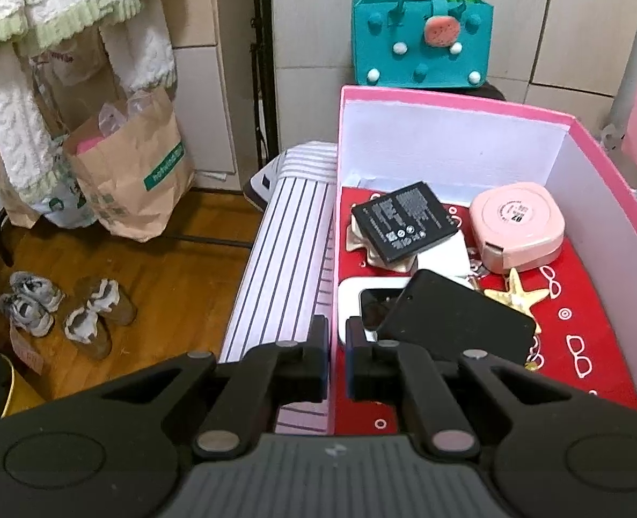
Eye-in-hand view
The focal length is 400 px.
pixel column 426, row 50 z distance from camera - 28.5 in
pixel column 631, row 151 z distance from camera - 32.0 in
pixel column 478, row 301 z distance from camera - 9.2 in
pixel column 53, row 171 z distance from camera - 28.3 in
pixel column 179, row 206 z distance from camera - 52.7 in
pixel column 580, row 168 z distance from camera - 10.7 in
viewer distance to pixel column 52, row 101 - 41.0 in
